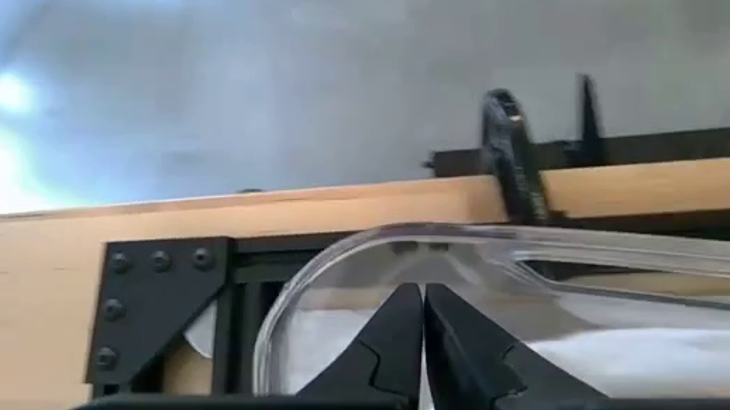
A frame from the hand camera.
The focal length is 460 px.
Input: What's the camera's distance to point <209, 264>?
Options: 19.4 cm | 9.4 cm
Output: 19.4 cm
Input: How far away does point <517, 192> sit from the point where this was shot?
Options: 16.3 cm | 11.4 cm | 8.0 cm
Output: 16.3 cm
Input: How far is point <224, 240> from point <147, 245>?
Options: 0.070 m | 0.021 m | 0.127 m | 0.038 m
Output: 0.038 m
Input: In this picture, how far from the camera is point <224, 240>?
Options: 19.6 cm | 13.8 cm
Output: 19.6 cm
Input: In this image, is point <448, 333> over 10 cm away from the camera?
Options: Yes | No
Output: No
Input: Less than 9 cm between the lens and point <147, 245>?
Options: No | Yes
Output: No
